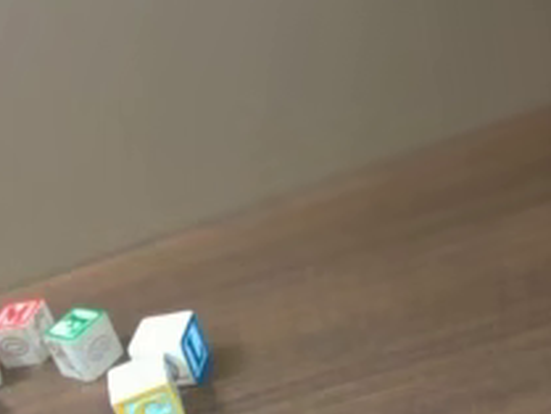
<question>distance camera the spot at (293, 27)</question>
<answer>Approx. 59.5 centimetres.</answer>
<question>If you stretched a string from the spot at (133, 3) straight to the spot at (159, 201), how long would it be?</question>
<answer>Approx. 14.5 centimetres.</answer>
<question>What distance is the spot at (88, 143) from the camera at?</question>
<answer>Approx. 60.7 centimetres.</answer>
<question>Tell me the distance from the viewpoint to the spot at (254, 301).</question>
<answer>Approx. 51.3 centimetres.</answer>
